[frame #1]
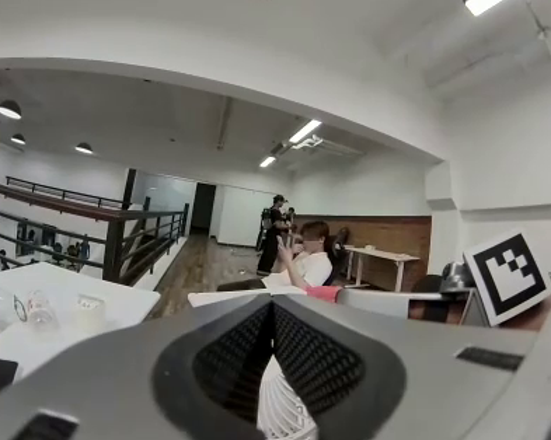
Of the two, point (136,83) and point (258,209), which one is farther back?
Point (258,209)
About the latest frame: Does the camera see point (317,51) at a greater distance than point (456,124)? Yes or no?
No
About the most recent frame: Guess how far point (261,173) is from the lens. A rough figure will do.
5.5 m
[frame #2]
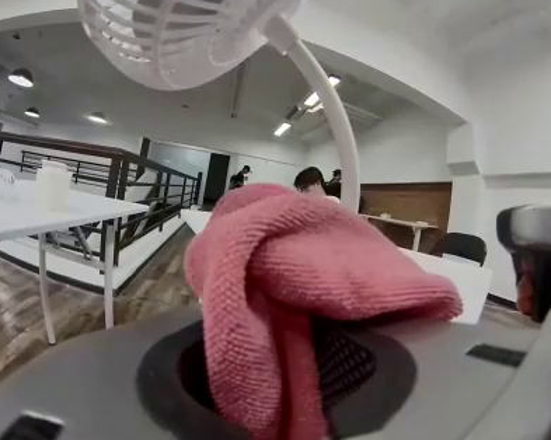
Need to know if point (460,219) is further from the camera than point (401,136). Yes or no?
No
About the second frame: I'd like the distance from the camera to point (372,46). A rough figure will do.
1.4 m
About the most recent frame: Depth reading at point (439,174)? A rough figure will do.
2.6 m
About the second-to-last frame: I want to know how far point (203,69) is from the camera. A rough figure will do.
1.3 m
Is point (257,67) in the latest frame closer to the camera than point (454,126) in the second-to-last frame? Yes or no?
No
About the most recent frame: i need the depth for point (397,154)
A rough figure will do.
3.4 m
